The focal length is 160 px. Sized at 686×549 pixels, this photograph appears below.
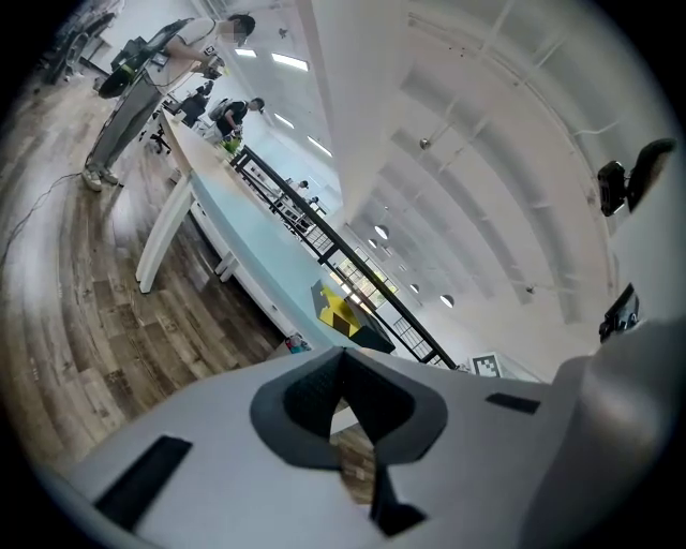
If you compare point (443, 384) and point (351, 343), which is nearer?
point (443, 384)

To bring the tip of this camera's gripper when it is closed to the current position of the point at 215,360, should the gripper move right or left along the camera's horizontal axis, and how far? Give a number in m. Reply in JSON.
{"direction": "left", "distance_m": 0.737}

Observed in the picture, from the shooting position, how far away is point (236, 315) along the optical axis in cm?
111.8

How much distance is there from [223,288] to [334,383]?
59.07 inches

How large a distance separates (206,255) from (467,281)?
5895 mm

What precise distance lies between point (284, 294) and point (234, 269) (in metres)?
1.11

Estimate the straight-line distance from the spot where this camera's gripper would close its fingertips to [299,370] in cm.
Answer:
4.7

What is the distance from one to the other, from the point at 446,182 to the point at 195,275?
4.32m

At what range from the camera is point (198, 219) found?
1.43 meters

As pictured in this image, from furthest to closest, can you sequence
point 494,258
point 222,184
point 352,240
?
point 352,240, point 494,258, point 222,184

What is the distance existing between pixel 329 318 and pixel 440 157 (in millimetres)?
3599

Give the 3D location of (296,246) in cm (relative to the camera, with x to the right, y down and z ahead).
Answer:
(-31.2, -16.6, 104.6)

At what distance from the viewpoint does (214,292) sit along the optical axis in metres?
1.09

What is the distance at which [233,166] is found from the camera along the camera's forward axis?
1.42 meters

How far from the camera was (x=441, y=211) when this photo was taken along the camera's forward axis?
11.655ft

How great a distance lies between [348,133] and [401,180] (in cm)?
204.4

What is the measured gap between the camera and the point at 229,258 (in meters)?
1.22

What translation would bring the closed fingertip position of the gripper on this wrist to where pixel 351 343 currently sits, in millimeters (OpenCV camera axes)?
(18, 198, 421)

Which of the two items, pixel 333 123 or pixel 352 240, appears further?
pixel 352 240

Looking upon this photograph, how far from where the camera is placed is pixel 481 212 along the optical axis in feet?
8.87

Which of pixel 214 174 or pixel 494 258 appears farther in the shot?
pixel 494 258

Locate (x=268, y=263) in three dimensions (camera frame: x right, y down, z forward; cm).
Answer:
(-23.8, -2.5, 48.8)

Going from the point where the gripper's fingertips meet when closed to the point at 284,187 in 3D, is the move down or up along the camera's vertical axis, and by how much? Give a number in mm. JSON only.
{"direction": "up", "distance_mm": 832}

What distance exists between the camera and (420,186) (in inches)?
136.24

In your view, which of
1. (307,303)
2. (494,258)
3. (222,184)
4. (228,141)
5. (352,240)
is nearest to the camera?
(307,303)

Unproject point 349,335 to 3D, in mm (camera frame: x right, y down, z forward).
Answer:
(23, 228, 554)

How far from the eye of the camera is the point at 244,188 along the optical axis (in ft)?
3.45
